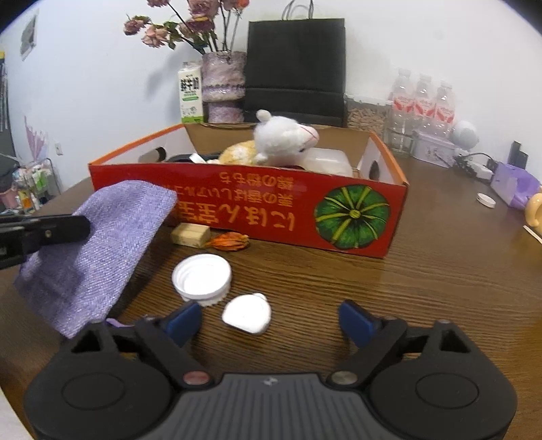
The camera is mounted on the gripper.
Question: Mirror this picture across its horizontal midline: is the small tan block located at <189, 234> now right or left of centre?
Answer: Left

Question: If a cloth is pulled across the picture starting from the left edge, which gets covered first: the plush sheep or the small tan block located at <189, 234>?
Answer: The small tan block

